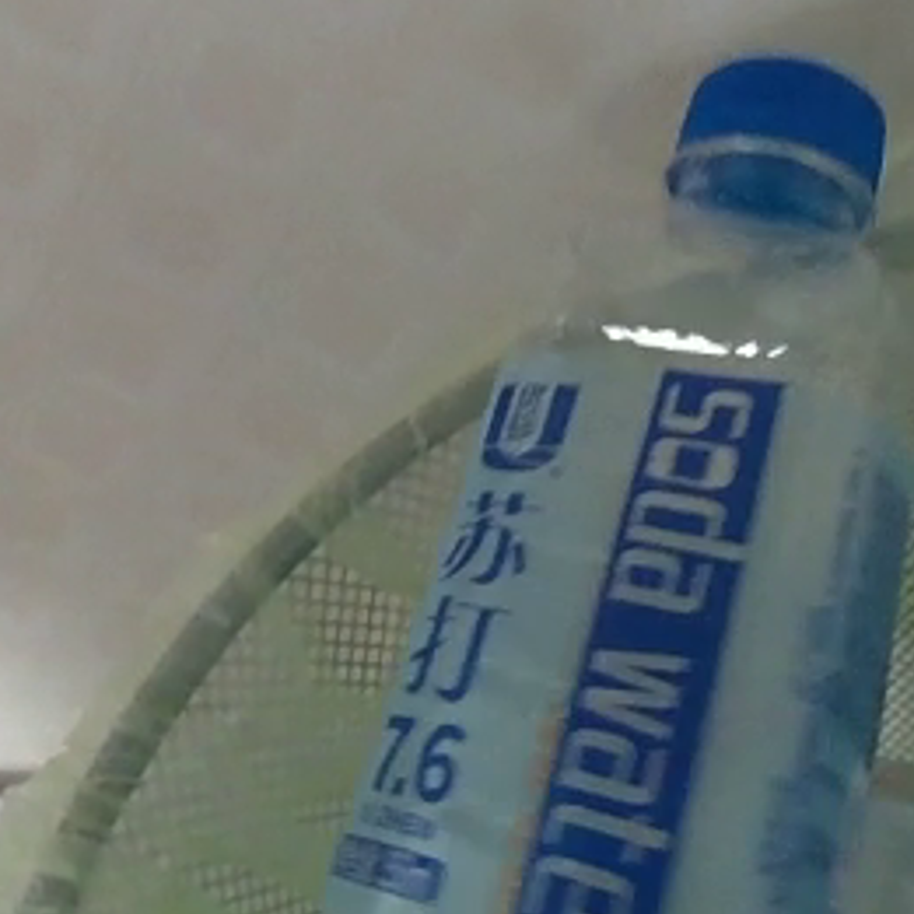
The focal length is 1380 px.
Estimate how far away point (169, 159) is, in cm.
31.4
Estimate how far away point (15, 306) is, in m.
0.357
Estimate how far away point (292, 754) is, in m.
0.215
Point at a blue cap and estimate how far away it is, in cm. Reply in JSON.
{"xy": [810, 85], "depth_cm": 22.2}
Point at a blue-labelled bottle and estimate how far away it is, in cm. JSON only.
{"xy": [593, 838], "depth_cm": 15.2}
